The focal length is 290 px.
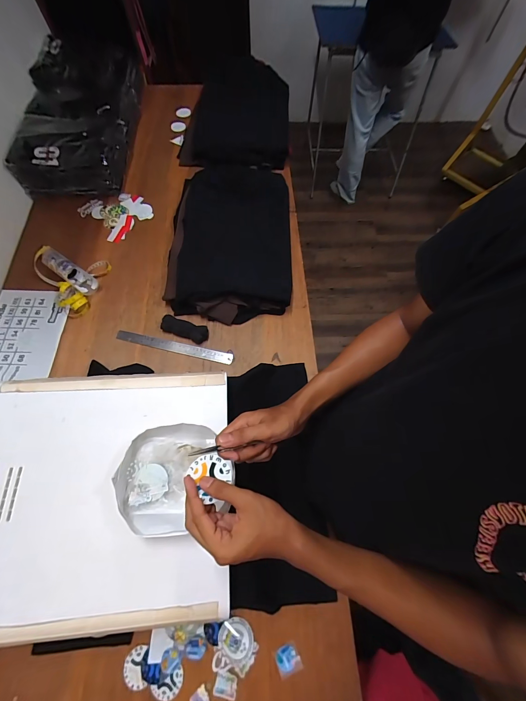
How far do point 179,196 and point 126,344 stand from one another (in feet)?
1.763

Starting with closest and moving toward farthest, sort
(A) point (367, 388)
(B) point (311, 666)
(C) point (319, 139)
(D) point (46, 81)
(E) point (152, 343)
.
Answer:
1. (A) point (367, 388)
2. (B) point (311, 666)
3. (E) point (152, 343)
4. (D) point (46, 81)
5. (C) point (319, 139)

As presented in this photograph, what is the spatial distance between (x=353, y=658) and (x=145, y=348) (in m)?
0.804

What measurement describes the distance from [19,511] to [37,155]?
997 mm

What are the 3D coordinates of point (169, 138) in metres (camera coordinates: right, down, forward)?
(-0.359, -0.828, 1.100)

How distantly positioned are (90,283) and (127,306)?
0.125m

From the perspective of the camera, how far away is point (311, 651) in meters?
0.558

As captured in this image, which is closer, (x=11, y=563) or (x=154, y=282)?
(x=11, y=563)

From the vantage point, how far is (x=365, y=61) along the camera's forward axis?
1.400 meters

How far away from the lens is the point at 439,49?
1718mm

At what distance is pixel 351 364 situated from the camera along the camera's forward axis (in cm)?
45.3

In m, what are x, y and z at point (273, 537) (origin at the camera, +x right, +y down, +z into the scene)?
(0.013, 0.213, 0.332)

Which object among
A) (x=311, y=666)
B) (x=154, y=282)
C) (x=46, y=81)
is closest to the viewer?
(x=311, y=666)

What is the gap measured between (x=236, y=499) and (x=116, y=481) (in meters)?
0.240

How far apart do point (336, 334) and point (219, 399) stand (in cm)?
129.2

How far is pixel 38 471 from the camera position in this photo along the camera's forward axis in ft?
1.697

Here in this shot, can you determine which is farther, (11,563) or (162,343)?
(162,343)

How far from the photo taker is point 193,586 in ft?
1.527

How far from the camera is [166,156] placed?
1.039 meters

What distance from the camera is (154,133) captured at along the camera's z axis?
104.1 centimetres

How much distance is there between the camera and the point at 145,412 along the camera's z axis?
0.556 m

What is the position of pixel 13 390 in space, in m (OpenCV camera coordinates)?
(-0.480, 0.076, 0.564)

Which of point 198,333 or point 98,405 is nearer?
point 98,405
